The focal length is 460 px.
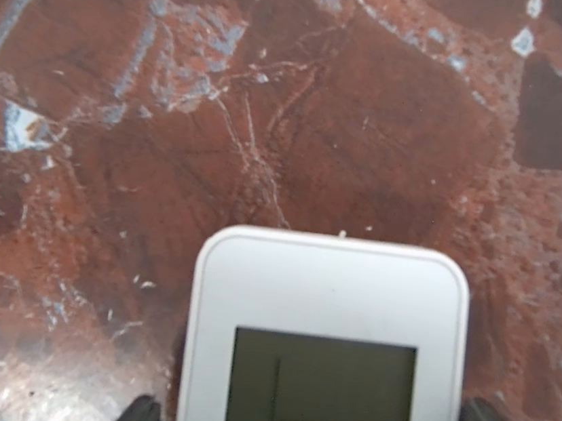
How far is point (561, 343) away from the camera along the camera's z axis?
4.28 inches

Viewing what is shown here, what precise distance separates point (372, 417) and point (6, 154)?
9.7 centimetres

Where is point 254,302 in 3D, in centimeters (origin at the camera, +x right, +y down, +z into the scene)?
(-0.5, 1.6, 9.3)

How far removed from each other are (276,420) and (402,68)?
77mm

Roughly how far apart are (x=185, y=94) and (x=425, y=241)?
65 mm

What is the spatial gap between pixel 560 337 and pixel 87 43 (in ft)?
0.42

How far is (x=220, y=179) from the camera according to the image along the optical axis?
0.356 ft

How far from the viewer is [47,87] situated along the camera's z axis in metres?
0.11

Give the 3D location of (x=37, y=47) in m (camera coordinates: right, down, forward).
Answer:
(-0.057, -0.036, 0.108)

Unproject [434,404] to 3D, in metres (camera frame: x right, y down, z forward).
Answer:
(0.031, 0.036, 0.094)

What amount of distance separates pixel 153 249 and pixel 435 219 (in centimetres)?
6.6

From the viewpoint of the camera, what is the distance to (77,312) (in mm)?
110

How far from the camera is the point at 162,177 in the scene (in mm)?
109

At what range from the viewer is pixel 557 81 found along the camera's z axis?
10.6 centimetres

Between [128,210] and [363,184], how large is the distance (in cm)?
5.5

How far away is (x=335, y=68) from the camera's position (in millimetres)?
107

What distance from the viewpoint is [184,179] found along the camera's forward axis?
0.11m

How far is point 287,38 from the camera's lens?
0.11 metres
